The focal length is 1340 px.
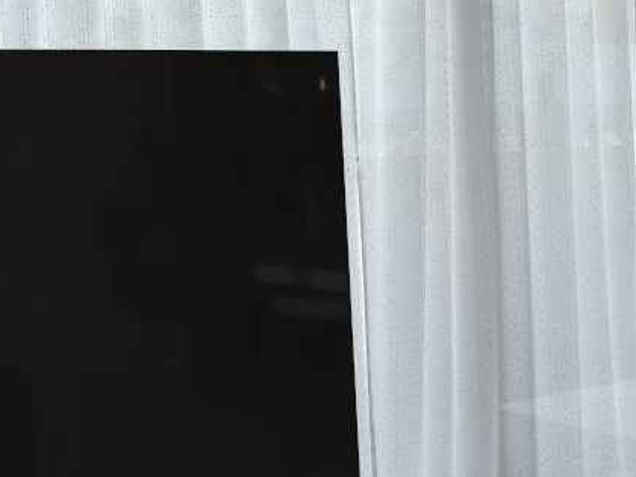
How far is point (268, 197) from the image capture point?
1825mm

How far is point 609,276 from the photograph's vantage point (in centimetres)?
388

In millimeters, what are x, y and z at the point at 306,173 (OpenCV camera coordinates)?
(-14, -90, 1852)

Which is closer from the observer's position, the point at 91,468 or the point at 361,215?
the point at 91,468

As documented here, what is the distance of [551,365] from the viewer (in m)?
3.77

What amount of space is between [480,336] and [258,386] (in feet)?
6.10

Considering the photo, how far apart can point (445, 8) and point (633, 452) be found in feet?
4.71

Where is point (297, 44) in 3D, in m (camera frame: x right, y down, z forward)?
(-0.05, -0.48, 3.35)

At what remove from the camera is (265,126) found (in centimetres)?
182

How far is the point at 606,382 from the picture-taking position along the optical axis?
12.6 ft

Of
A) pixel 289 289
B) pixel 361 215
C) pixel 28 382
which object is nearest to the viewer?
pixel 28 382

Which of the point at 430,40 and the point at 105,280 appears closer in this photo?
the point at 105,280

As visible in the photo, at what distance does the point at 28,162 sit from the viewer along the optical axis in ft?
5.48

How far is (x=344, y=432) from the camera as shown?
1.89 metres

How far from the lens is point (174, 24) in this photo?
317 cm

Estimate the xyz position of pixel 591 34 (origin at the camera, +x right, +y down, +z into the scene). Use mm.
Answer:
(782, -587, 3768)

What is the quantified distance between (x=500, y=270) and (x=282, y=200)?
193 cm

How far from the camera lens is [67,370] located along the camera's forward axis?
1700 millimetres

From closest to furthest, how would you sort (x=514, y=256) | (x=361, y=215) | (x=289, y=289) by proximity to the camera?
(x=289, y=289) < (x=361, y=215) < (x=514, y=256)

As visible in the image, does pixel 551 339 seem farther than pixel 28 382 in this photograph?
Yes

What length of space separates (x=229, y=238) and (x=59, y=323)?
25 cm

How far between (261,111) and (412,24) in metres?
1.70

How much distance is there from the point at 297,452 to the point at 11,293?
45cm
